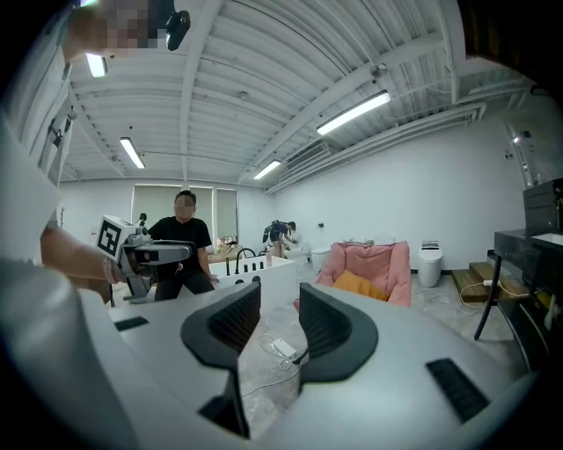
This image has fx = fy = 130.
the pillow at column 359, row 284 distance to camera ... 30 inches
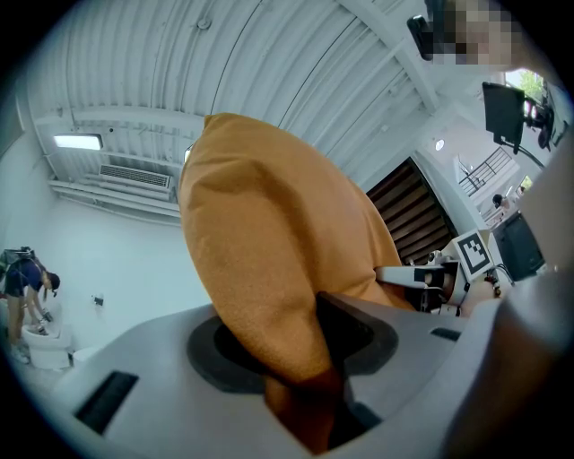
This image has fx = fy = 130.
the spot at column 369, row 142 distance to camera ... 59 inches
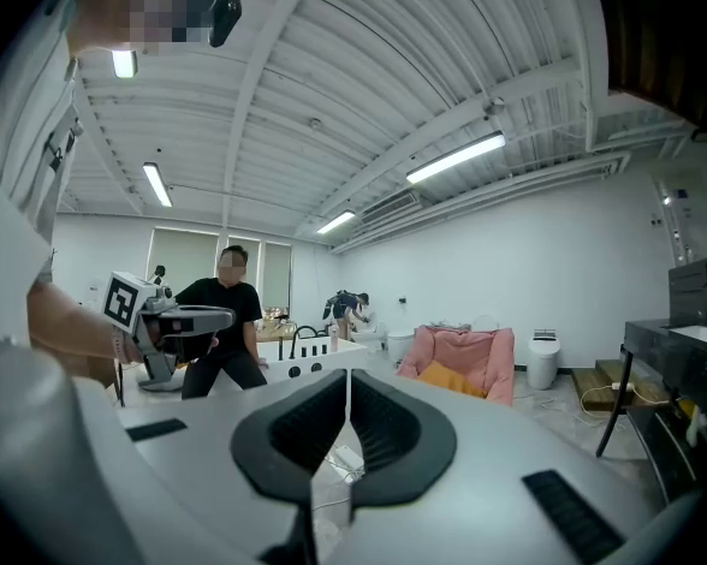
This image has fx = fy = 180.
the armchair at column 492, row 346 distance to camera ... 36 inches
